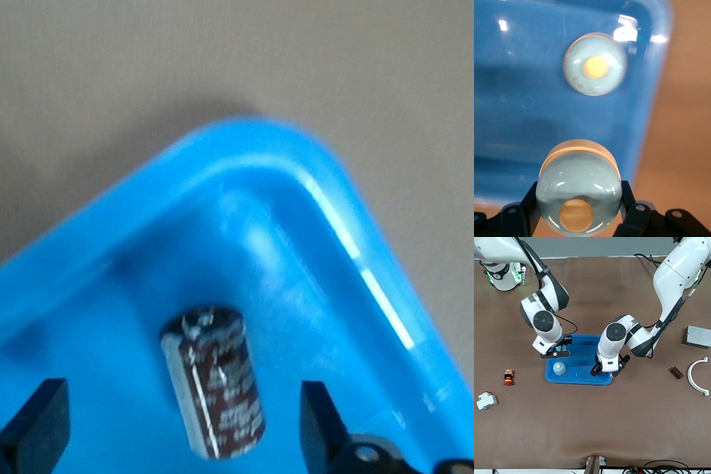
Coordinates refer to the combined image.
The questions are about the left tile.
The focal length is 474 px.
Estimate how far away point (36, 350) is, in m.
0.173
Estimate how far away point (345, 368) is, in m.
0.196
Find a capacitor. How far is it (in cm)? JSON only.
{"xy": [216, 383], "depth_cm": 15.7}
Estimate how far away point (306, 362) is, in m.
0.192
